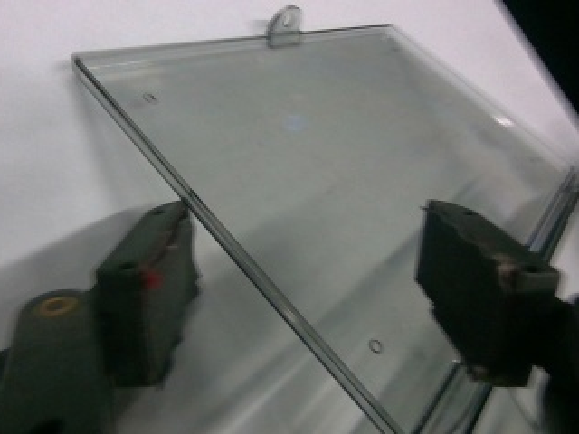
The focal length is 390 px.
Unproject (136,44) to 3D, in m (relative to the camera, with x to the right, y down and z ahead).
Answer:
(-0.049, -0.055, 0.122)

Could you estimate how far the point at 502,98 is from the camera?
0.984 ft

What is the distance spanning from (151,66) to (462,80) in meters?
0.217

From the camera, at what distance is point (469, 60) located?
0.953ft

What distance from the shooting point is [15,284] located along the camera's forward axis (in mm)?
80

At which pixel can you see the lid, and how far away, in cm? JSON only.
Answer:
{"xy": [322, 163], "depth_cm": 15.2}

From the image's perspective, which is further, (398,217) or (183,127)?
(398,217)

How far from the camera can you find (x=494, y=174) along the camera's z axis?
0.238 m

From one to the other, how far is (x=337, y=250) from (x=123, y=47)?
96 mm

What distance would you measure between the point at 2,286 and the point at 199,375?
0.048 metres

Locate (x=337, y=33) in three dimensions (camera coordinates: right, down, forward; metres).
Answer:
(0.024, -0.091, 0.195)

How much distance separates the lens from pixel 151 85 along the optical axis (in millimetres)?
119

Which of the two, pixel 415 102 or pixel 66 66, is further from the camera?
pixel 415 102

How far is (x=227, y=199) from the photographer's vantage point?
0.392 ft

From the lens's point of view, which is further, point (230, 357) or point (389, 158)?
point (389, 158)

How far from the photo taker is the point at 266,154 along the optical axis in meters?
0.137

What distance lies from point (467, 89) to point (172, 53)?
212mm

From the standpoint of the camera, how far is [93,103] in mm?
105
